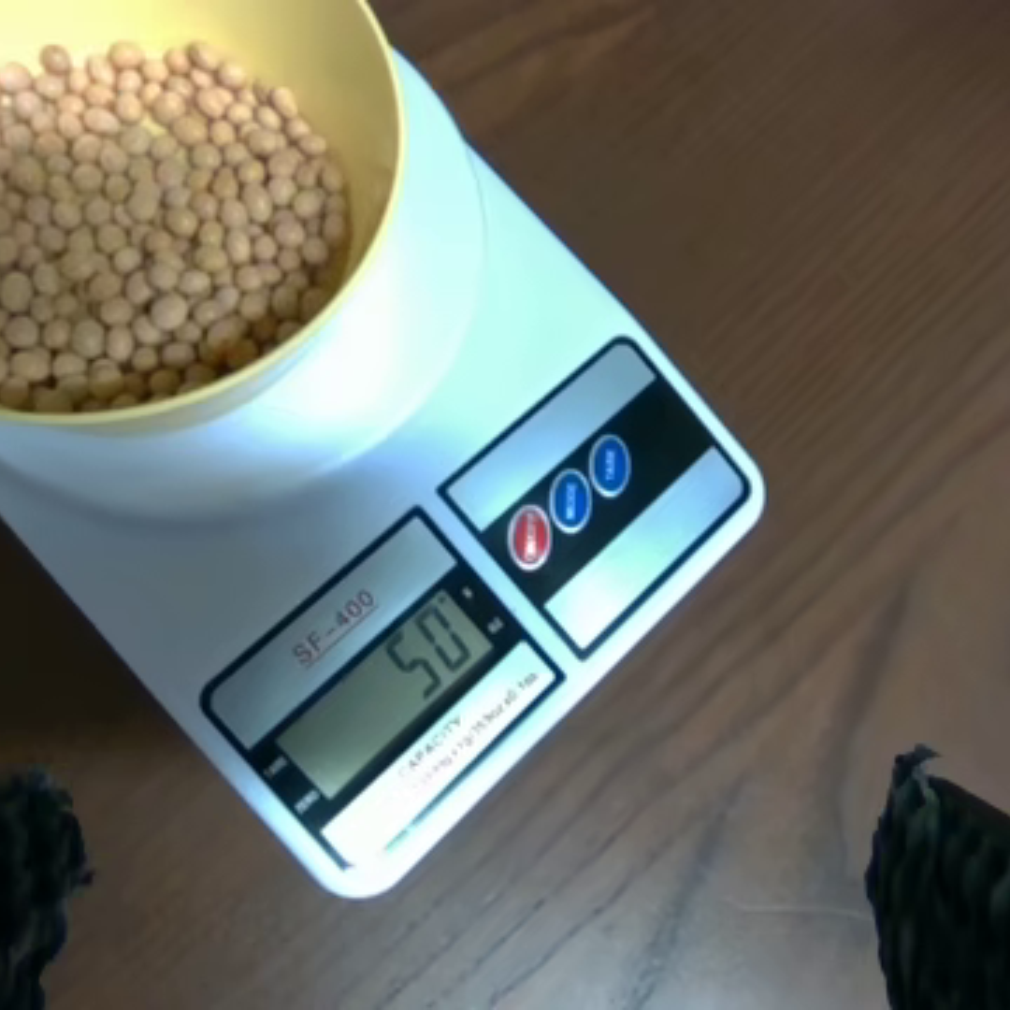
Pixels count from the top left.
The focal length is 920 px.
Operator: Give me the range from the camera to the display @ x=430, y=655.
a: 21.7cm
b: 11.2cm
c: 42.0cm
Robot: a
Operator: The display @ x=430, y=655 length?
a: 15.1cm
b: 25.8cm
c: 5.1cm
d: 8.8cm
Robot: c
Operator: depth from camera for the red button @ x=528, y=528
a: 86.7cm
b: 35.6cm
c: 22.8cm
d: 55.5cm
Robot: c
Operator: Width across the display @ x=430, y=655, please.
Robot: 1.8cm.
